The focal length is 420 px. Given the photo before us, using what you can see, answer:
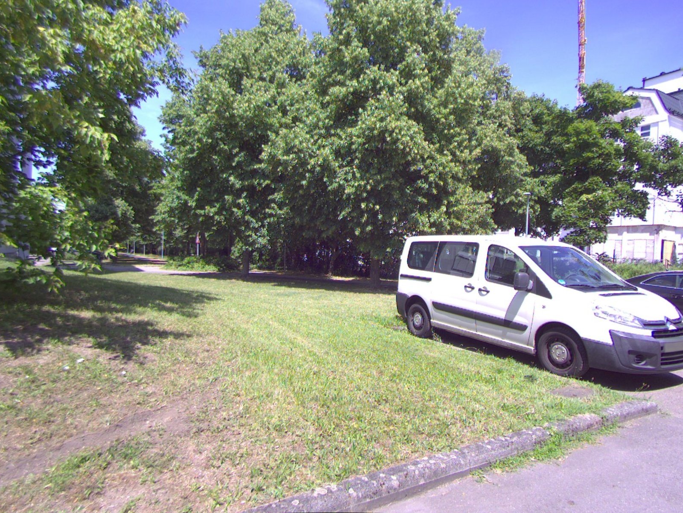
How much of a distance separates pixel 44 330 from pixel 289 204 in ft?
51.0

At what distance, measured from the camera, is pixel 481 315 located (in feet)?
21.9

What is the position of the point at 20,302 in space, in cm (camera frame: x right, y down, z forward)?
(-391, 54, 505)

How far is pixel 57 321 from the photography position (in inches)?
179

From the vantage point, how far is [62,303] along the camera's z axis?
18.0ft

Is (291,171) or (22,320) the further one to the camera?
(291,171)

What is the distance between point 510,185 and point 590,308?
16810mm

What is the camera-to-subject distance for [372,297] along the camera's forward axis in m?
13.1

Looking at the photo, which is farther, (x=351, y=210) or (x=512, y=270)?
(x=351, y=210)

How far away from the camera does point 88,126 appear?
3588 mm

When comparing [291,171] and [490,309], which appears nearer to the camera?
[490,309]

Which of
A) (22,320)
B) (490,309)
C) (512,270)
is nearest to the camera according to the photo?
(22,320)

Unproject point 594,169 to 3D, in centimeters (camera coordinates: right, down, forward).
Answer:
(1350, -443, 2267)

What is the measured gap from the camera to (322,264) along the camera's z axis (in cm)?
3254

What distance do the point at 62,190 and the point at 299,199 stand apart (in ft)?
37.4

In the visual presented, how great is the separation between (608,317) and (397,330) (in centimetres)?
327

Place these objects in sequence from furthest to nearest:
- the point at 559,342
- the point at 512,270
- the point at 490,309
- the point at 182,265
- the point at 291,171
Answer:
the point at 182,265
the point at 291,171
the point at 512,270
the point at 490,309
the point at 559,342

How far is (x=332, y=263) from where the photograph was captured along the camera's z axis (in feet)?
98.9

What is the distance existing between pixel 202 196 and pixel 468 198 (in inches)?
526

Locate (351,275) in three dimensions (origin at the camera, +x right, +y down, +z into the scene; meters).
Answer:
(0.60, 1.10, 25.47)

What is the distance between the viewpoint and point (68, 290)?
6515mm

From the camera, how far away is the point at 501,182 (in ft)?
70.2

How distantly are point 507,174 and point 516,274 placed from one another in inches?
686
